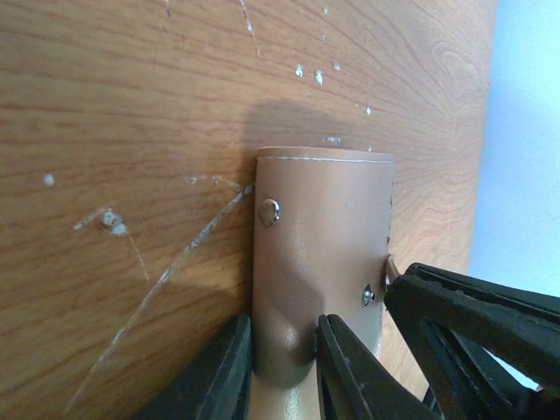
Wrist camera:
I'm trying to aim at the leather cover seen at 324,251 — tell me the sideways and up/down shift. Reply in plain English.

Roughly 1.1 cm right and 2.3 cm up.

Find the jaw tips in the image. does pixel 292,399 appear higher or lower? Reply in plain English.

Pixel 292,399 is lower in the image.

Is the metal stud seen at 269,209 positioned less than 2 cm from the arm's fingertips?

No

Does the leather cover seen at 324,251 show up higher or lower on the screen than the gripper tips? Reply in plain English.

In the image, the leather cover seen at 324,251 appears higher than the gripper tips.

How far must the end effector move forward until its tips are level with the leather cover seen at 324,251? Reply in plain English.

Roughly 0.7 cm.

